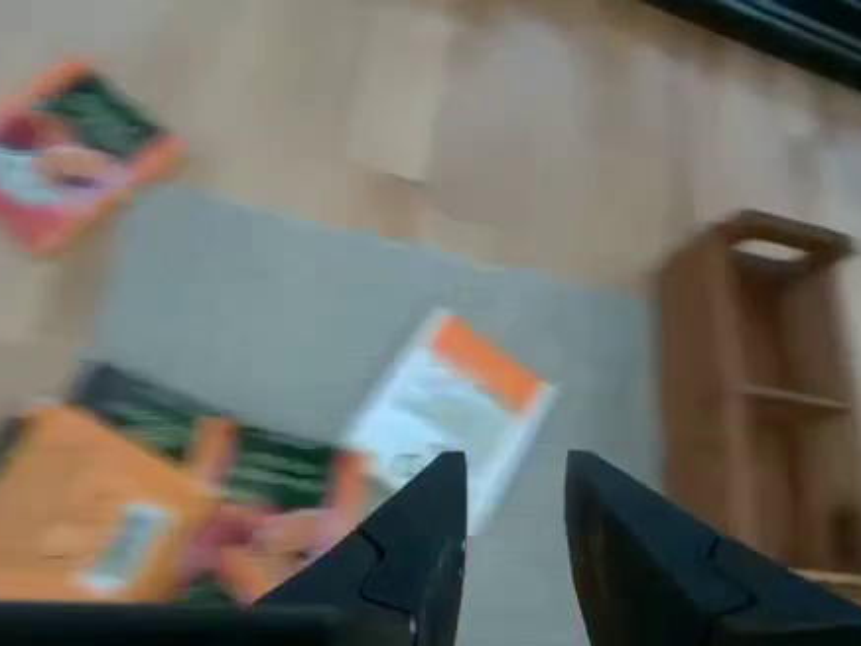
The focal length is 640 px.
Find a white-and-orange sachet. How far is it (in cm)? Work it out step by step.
Position in the image: (452, 412)
Opposite edges: (382, 374), (517, 470)
Size in pixels = sqrt((517 - 382)**2 + (470 - 374)**2) = 166 px
Real size ~ 7.3 cm
Distance from the camera = focal length * real size / size in pixels = 640 * 7.3 / 166 = 28.1 cm
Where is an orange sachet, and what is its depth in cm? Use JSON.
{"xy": [89, 511], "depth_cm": 21.8}
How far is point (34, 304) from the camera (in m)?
0.242
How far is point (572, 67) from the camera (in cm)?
37.3
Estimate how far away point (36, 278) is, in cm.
24.5
